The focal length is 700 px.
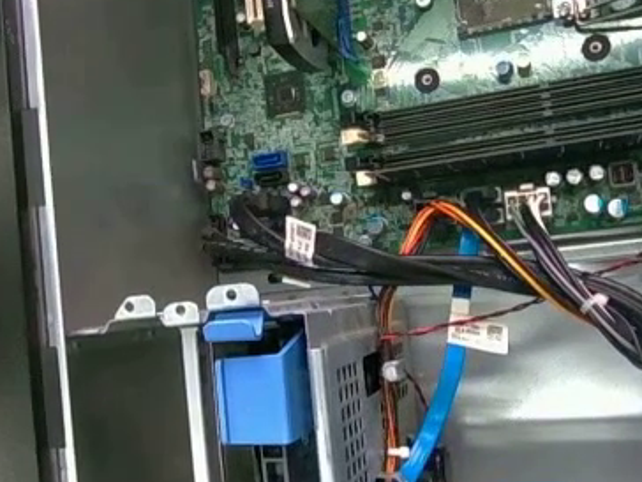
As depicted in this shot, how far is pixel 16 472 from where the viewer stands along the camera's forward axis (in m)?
0.212

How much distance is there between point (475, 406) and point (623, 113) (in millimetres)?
150

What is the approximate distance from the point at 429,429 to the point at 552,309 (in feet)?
0.311

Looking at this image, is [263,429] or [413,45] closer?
[263,429]

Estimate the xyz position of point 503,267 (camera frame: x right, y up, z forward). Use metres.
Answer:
(0.072, -0.011, 0.277)

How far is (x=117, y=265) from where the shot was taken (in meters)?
0.265

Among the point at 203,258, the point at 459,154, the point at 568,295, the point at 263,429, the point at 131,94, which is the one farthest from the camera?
the point at 203,258

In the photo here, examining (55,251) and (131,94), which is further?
(131,94)

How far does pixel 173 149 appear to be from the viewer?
33.6cm

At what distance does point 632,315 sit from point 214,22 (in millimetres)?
248

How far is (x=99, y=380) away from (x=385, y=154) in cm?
16.4

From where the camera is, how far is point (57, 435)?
215mm

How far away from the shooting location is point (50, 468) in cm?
21.4

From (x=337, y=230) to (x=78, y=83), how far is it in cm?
14.4

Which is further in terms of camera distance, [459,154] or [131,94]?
[459,154]

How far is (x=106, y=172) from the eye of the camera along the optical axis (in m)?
0.265

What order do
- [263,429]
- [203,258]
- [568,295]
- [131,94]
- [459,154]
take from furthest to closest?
[203,258] → [459,154] → [131,94] → [568,295] → [263,429]

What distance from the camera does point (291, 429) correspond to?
0.205 m

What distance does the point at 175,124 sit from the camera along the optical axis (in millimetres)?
342

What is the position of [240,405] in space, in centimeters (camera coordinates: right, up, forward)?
(-2.4, -4.9, 20.7)

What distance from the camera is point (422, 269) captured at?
0.270 metres

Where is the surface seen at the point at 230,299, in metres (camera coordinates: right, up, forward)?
(-0.027, -0.018, 0.210)

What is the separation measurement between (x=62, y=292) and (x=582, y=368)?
233 millimetres
